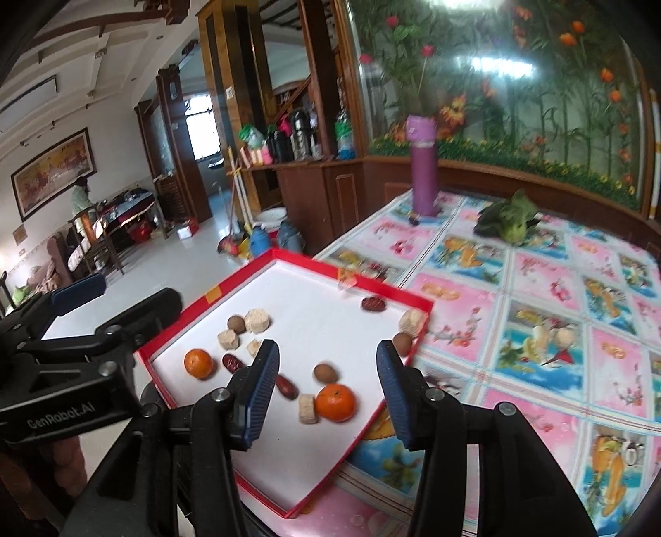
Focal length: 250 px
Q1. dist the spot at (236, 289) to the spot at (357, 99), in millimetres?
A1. 1384 mm

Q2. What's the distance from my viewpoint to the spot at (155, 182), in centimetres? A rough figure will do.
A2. 352 cm

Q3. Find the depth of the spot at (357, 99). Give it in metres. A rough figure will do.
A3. 1.20 m

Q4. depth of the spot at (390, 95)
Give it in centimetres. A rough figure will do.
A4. 113 cm

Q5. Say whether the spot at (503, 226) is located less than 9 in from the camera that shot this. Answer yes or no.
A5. no

